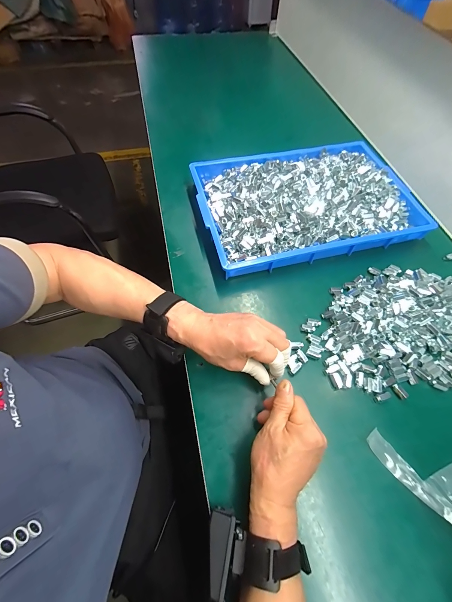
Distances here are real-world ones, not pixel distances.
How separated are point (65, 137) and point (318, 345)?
1281 millimetres

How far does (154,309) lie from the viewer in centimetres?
33.9

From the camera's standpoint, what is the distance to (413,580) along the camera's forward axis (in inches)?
11.62

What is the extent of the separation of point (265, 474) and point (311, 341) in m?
0.205

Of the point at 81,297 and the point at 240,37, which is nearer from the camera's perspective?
the point at 81,297

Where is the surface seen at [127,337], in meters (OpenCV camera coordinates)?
(-0.224, 0.083, 0.605)

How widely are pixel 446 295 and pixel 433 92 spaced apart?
16.82 inches

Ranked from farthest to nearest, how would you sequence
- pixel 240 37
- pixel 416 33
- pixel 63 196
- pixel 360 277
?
pixel 63 196
pixel 240 37
pixel 416 33
pixel 360 277

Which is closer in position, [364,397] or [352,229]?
[364,397]

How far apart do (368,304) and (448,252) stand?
238 millimetres

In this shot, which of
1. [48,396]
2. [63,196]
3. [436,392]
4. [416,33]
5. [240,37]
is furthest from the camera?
[63,196]

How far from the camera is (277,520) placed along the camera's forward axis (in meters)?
0.265

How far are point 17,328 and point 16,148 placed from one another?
2.495ft

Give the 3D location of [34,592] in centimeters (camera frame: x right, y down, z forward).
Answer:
(-12.2, 18.5, 16.9)

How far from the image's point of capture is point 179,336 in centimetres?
34.2

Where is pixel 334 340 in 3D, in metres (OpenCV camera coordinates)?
(0.170, 0.063, 0.419)

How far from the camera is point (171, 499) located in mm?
461

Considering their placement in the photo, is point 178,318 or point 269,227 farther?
point 269,227

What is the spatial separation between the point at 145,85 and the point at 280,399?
3.406ft

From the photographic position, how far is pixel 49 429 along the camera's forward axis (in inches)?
9.98

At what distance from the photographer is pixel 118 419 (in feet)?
1.321

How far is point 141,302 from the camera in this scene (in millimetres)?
355

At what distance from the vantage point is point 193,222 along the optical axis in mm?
547
